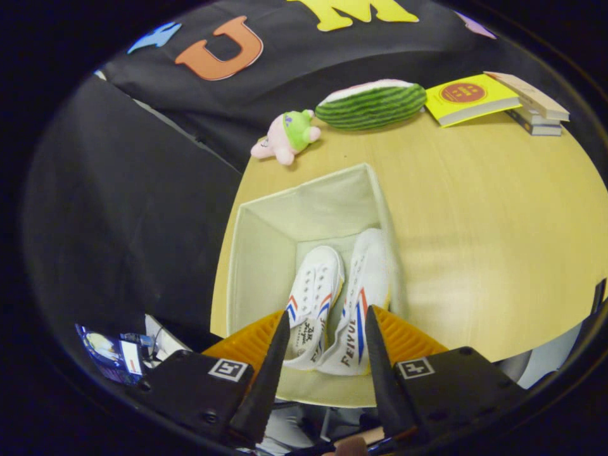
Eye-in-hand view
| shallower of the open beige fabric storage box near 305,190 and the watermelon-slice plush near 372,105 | the open beige fabric storage box |
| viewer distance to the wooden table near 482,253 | 8.9 inches |
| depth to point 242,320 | 9.3 inches |
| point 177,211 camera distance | 32.2 inches |
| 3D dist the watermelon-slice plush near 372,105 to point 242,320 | 20.8 inches |
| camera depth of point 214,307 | 19.3 inches |
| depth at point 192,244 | 34.9 inches |
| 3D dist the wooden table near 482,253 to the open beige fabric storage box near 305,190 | 11.1 inches |
